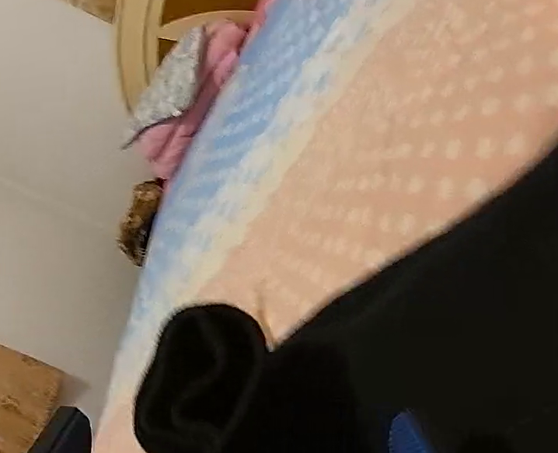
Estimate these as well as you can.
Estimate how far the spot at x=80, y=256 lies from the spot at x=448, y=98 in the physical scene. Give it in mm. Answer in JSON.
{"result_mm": 2313}

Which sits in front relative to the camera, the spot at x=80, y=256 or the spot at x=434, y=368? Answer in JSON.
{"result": "spot at x=434, y=368"}

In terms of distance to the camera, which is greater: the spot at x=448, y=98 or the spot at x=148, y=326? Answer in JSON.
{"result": "spot at x=148, y=326"}

